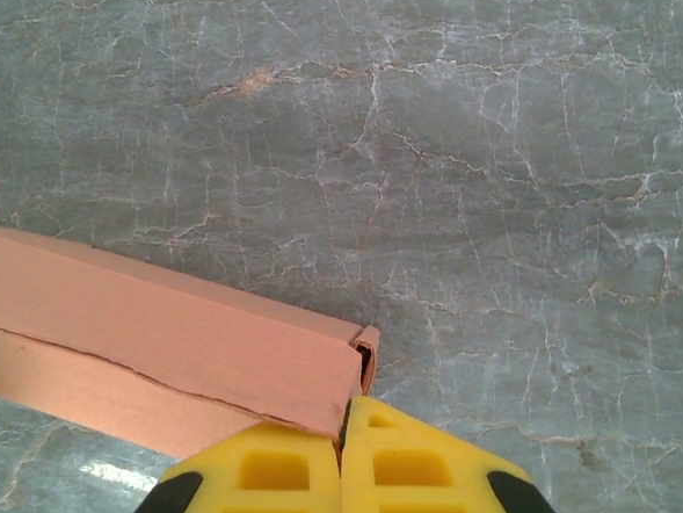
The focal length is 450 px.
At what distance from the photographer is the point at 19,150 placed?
0.777 feet

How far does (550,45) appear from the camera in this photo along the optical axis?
0.222 metres

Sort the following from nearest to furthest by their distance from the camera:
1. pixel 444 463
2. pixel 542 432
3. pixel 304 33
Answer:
pixel 444 463
pixel 542 432
pixel 304 33

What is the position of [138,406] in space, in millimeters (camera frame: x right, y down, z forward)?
(-46, 34, 103)

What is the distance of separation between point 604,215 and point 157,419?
0.207 meters

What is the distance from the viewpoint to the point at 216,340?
108mm

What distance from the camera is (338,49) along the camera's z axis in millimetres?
230

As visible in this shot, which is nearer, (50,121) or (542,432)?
(542,432)

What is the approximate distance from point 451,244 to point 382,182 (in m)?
0.045

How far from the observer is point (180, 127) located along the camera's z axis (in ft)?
0.761

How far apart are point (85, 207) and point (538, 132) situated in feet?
0.756

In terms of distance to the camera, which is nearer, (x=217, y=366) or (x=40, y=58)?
(x=217, y=366)

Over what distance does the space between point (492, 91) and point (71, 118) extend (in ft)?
0.715

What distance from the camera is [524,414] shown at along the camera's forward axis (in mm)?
205

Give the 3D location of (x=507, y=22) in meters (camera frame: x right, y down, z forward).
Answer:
(0.084, -0.118, 0.225)

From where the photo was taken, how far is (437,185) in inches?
8.63

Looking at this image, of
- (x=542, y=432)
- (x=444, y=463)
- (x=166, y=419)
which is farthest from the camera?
(x=542, y=432)

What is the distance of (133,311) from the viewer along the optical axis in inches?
4.43

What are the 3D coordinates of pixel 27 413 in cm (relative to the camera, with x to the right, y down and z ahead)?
(-15.5, 7.7, 22.2)

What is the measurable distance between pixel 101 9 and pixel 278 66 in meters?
0.105

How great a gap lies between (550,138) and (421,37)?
82 millimetres

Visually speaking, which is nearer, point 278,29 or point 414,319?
point 414,319

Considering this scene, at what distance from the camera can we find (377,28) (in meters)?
0.230
